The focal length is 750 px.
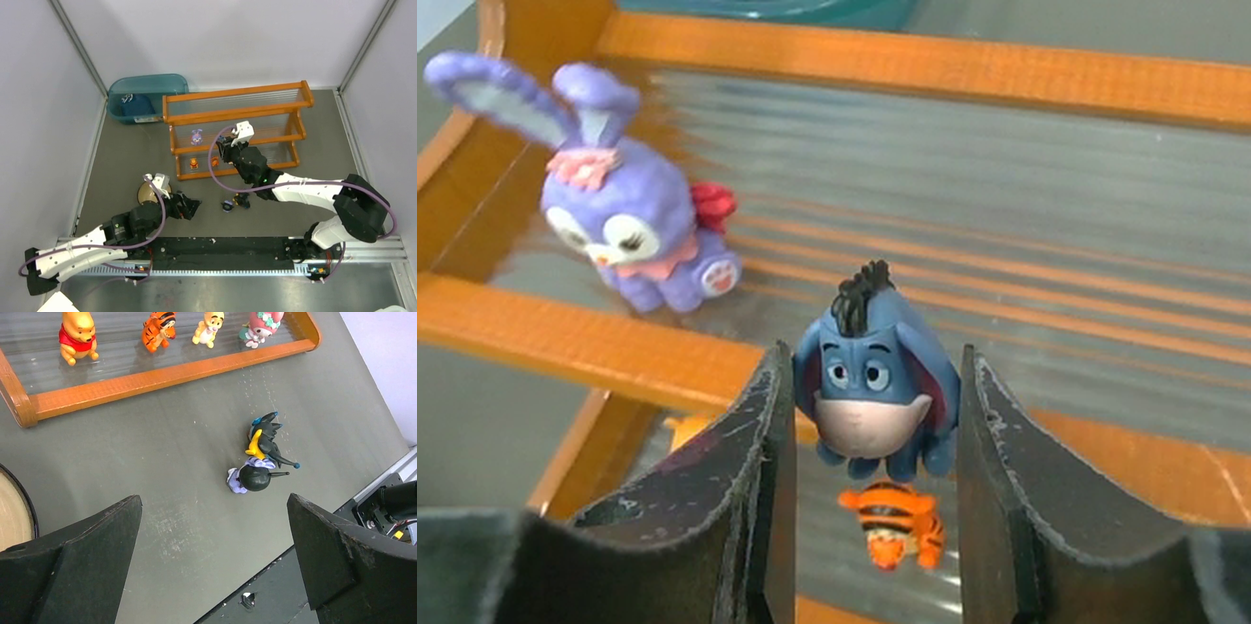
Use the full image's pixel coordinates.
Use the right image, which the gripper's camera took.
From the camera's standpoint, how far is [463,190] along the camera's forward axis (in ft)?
0.829

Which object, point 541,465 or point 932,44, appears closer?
point 932,44

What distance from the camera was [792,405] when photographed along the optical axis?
12.7cm

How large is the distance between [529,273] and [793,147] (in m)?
0.093

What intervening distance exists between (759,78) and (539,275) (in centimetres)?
10.1

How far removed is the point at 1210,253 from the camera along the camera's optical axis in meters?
0.197

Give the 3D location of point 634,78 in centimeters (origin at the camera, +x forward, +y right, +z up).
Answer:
(28.3, -7.5, 8.8)

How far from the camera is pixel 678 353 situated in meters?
0.204

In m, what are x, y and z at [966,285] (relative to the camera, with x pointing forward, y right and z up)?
(0.210, 0.038, 0.008)

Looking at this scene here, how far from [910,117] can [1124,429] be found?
128 millimetres

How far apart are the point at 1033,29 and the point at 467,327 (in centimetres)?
39.5

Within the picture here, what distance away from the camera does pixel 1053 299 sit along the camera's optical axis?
201 millimetres

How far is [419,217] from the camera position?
0.789 ft

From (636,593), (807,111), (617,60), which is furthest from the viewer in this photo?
(617,60)

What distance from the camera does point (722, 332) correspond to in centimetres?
21.2

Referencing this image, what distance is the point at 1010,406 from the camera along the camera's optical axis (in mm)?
116
